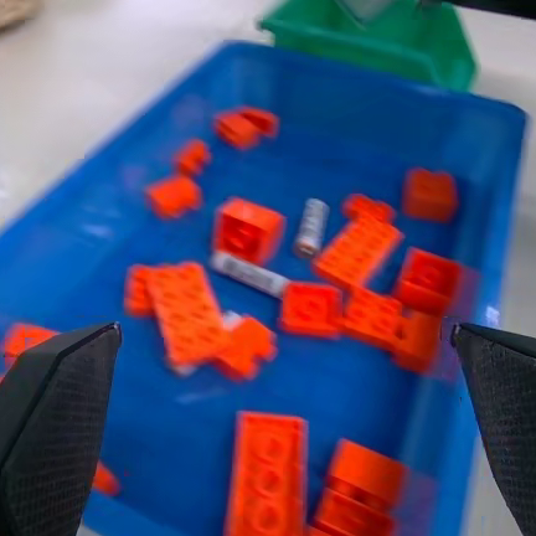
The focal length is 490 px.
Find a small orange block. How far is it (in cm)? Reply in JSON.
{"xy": [266, 511], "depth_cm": 19.9}
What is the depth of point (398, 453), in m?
0.225
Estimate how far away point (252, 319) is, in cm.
25.8
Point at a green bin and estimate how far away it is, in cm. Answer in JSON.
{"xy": [313, 30], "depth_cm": 36.4}
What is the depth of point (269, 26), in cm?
37.0
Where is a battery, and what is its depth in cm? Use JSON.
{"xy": [308, 245], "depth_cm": 29.7}
